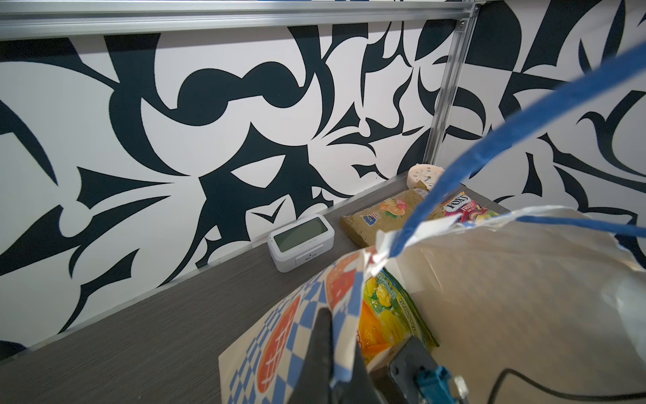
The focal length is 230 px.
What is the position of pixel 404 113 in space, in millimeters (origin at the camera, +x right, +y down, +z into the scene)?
(235, -235, 701)

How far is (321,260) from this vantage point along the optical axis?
0.490 m

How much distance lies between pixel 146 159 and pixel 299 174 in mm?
299

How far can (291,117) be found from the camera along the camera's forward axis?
1.591ft

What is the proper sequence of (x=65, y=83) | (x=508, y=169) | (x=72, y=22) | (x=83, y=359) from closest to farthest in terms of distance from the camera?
(x=72, y=22) < (x=65, y=83) < (x=83, y=359) < (x=508, y=169)

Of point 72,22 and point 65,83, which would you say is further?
point 65,83

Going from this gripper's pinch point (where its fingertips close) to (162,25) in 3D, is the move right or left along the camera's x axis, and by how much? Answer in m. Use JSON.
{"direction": "left", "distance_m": 0.215}

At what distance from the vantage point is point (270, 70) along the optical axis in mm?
418

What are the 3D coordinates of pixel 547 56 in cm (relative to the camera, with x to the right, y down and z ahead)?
(52.1, -30.8, 53.5)

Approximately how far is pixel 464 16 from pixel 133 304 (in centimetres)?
99.1

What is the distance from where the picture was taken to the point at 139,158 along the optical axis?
362mm

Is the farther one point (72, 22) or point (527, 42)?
point (527, 42)

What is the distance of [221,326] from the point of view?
386mm

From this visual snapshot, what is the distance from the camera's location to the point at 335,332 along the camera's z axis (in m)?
0.078

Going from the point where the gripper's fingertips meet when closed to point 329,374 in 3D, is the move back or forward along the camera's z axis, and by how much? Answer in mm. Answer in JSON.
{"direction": "back", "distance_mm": 32}

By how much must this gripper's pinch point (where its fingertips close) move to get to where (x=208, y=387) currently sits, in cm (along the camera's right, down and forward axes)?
(-17.3, 20.8, 22.7)

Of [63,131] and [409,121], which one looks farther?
[409,121]

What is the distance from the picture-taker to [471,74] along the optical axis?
2.251ft

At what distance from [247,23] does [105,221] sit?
379 mm

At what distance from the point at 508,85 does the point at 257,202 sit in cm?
72.7

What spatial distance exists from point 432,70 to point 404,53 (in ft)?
0.492

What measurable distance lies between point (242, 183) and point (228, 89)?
17.7 centimetres

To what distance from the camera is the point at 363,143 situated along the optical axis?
0.654 meters

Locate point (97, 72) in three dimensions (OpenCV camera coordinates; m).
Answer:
(-0.303, -0.149, 0.293)

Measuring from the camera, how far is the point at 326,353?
2.69 inches

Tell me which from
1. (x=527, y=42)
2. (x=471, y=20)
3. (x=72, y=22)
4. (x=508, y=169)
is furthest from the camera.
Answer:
(x=508, y=169)

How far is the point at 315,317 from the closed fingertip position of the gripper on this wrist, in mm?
7
